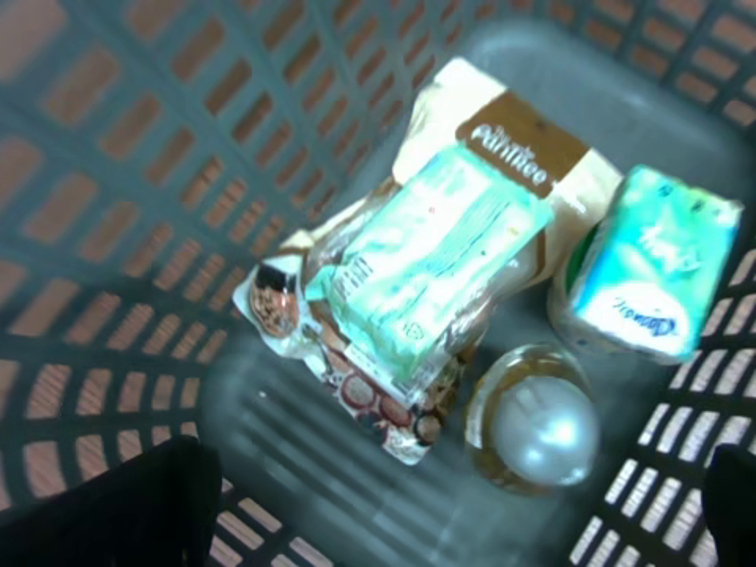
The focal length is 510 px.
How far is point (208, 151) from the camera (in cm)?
21.3
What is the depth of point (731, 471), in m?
0.087
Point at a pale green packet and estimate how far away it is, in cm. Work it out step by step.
Pixel: (427, 254)
Edges: (349, 358), (498, 173)
Size in pixels = √((498 − 349)² + (358 − 173)²) = 238 px
True size ≈ 13.5 cm
Distance = focal length × true size / size in pixels = 510 × 13.5 / 238 = 28.9 cm
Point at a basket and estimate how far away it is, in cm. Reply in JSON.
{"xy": [175, 126], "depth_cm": 19.2}
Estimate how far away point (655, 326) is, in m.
0.211
